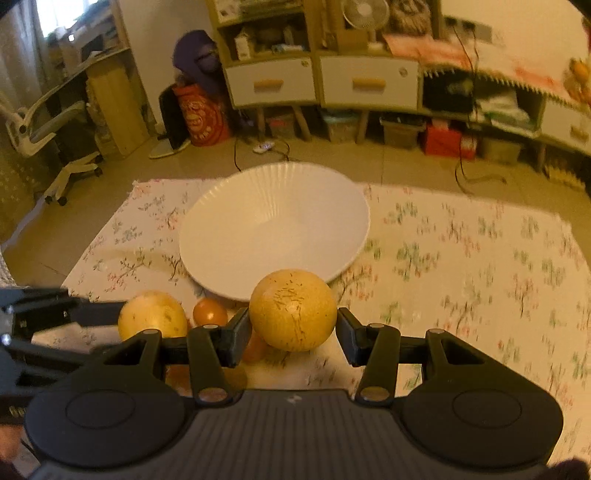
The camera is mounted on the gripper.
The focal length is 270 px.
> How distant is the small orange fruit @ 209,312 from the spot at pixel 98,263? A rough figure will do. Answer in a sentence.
That's roughly 0.24 metres.
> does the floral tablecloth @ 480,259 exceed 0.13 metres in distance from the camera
Yes
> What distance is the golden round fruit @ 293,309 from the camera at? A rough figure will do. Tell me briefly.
About 0.13 metres from the camera.
